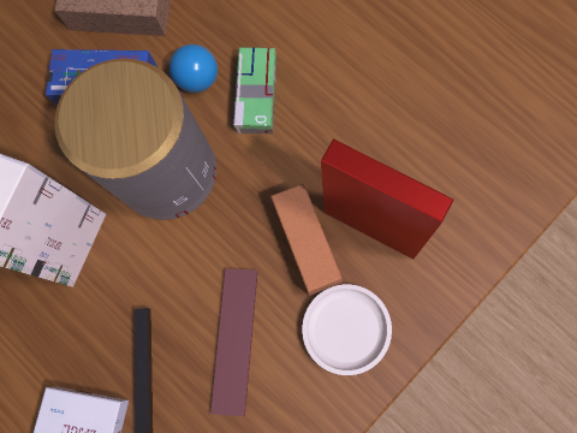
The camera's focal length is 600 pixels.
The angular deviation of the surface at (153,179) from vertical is 0 deg.
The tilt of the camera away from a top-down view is 14 deg.
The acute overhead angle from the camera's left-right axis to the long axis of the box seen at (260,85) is 88 deg.
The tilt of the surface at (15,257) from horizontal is 90 deg.
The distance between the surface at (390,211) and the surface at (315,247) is 8.0 cm.
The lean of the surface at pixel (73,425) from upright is 90 deg.
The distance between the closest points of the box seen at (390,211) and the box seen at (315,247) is 0.7 cm.
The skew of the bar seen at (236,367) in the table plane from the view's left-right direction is 86 deg.
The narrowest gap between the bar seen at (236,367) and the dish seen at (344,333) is 3.6 cm.
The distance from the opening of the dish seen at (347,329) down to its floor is 0.8 cm.
